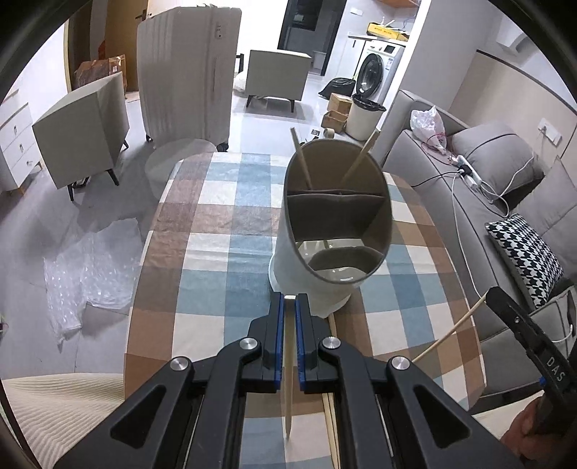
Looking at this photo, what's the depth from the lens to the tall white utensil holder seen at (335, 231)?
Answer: 0.230 m
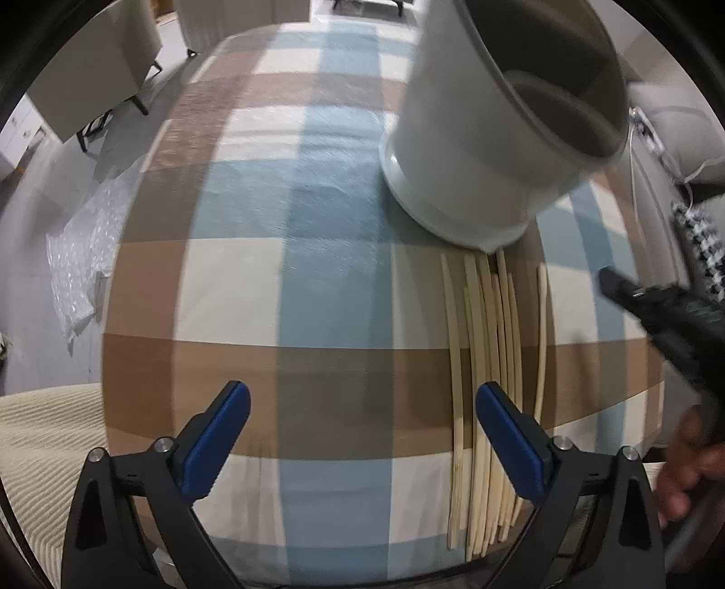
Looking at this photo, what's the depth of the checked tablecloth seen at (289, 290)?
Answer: 0.154 m
